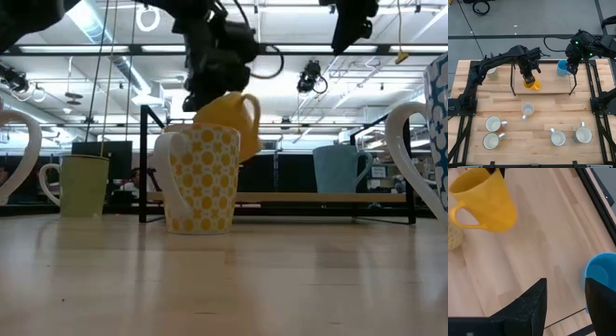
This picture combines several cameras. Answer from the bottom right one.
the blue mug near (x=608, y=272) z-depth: 35.6 cm
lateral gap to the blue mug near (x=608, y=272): Right: 11.3 cm
